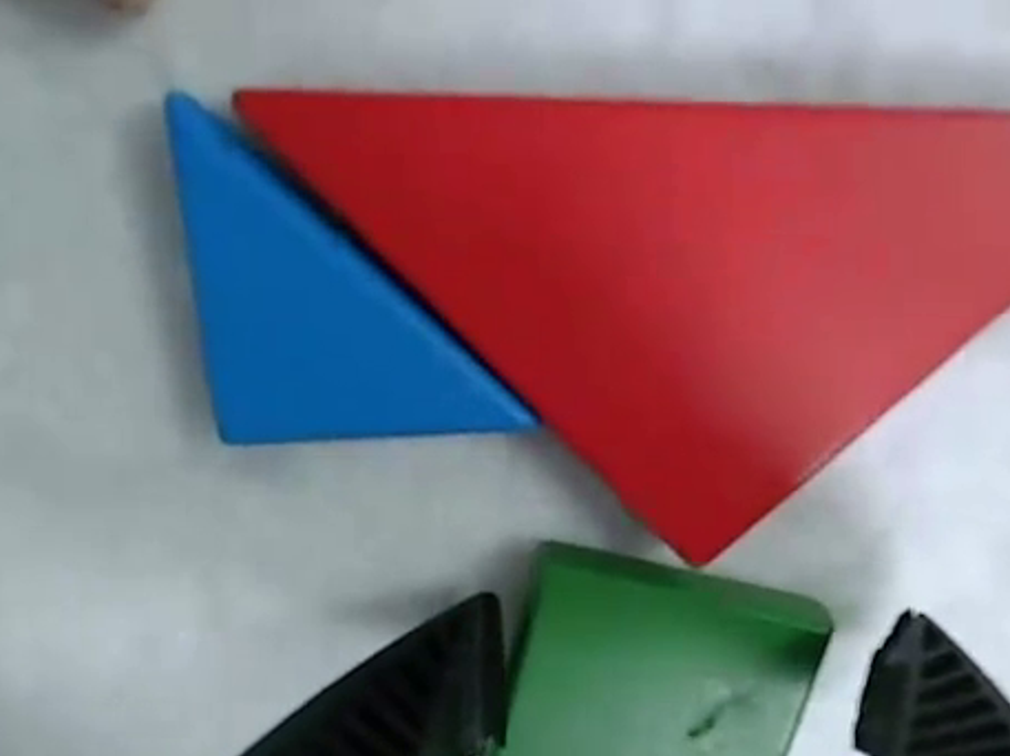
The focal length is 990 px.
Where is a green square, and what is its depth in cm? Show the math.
Location: (650, 737)
Opposite edges: (513, 678), (792, 739)
Size in pixels = sqrt((792 - 513)^2 + (739 - 678)^2) = 286 px
Real size: about 3.5 cm
Distance from the camera = focal length * real size / size in pixels = 990 * 3.5 / 286 = 12.1 cm
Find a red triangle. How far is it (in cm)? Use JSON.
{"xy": [728, 286], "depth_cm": 10.4}
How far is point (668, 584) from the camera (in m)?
0.115
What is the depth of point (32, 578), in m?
0.120
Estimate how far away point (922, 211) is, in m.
0.102
